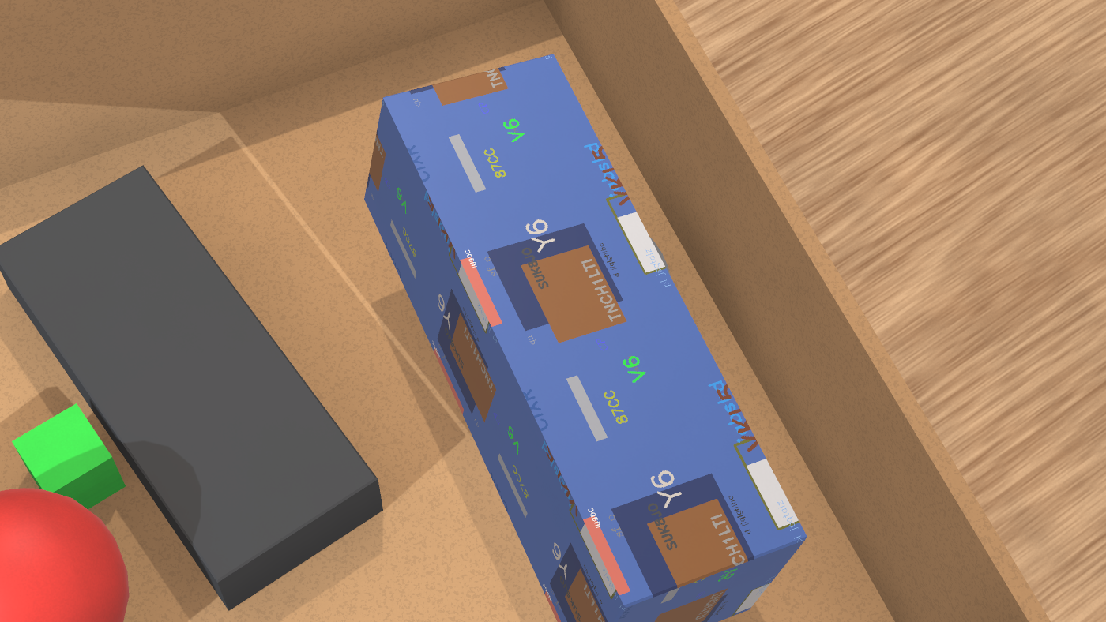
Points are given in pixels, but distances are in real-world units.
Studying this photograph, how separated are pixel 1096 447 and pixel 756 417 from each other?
0.460 feet

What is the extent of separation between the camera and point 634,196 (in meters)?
0.81

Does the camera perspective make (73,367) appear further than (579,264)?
Yes

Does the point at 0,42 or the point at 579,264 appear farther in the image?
the point at 0,42

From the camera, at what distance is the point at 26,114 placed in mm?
775

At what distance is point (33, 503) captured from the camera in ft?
2.17

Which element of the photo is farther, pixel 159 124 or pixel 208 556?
pixel 159 124

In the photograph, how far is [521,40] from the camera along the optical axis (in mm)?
852

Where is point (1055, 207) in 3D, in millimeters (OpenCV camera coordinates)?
(221, -46, 816)

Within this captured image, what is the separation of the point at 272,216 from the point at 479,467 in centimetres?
15.0

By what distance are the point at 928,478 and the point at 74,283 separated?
0.35 metres

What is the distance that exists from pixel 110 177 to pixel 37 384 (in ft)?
0.34

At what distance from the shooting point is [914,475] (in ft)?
2.11

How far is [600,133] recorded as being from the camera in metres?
0.83

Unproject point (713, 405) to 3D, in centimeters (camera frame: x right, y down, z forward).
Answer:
(5.6, 3.3, 65.0)

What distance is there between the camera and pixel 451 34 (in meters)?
0.85

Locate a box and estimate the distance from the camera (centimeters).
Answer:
(573,354), 65.0 centimeters

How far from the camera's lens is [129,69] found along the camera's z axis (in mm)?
779
